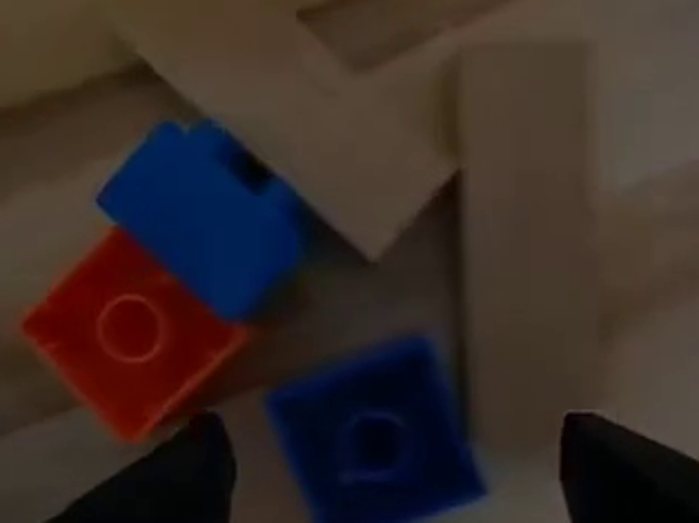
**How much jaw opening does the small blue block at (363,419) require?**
33mm

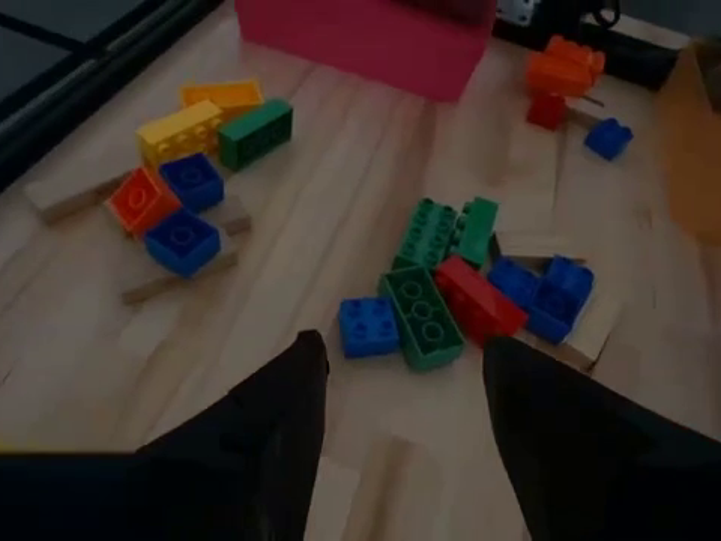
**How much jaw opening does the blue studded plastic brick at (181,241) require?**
37mm

